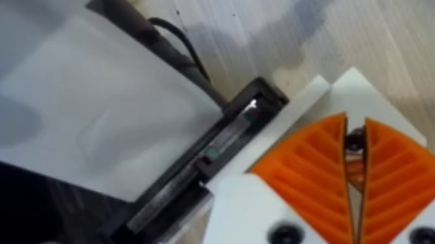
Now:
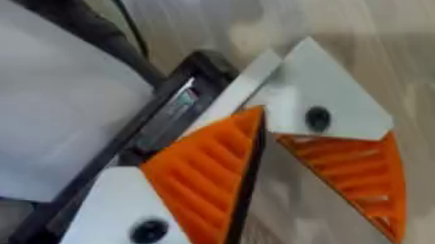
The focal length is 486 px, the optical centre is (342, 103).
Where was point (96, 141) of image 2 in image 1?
[176, 149]
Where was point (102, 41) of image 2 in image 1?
[182, 68]
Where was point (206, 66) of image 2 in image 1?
[266, 91]
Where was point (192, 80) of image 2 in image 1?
[255, 101]
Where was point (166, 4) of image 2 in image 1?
[220, 49]
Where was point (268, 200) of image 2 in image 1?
hidden
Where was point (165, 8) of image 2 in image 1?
[218, 52]
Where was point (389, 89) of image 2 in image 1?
[420, 126]
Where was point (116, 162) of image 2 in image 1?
[191, 169]
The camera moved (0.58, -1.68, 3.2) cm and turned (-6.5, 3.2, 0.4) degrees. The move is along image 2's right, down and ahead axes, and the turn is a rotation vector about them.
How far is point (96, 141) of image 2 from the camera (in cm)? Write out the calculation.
Same point in image 1: (176, 149)
Lens distortion: small
Without the rotation = (176, 149) rotated by (6.5, -3.2, -0.4) degrees = (146, 95)
Parallax in x = 146 − 96 = 50 px
Pixels from centre = 146 − 342 = -196 px
Depth = (focal length × move right − pixels from centre × move ahead) / parallax = (486 × 0.58 − (-196) × 3.2) / 50 = (281.88 − (-627.2)) / 50 = 909.08 / 50 = 18.2 cm
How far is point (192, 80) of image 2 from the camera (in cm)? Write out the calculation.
Same point in image 1: (255, 101)
Lens distortion: small
Without the rotation = (255, 101) rotated by (6.5, -3.2, -0.4) degrees = (226, 46)
Parallax in x = 226 − 192 = 34 px
Pixels from centre = 226 − 342 = -116 px
Depth = (focal length × move right − pixels from centre × move ahead) / parallax = (486 × 0.58 − (-116) × 3.2) / 34 = (281.88 − (-371.2)) / 34 = 653.08 / 34 = 19.2 cm
